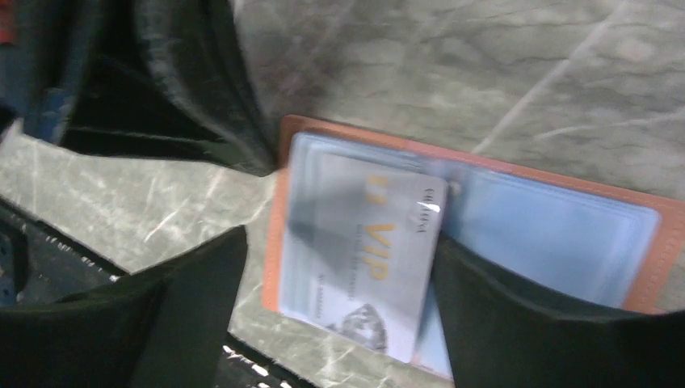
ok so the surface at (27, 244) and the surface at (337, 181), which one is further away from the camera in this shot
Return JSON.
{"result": "surface at (27, 244)"}
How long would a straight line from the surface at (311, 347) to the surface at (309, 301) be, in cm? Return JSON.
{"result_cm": 3.9}
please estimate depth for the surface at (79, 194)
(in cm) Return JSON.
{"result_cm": 23.3}
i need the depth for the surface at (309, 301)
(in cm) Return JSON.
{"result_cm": 17.4}
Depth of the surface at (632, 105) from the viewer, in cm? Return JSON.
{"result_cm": 11.8}
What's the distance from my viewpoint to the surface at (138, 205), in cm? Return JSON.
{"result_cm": 21.5}
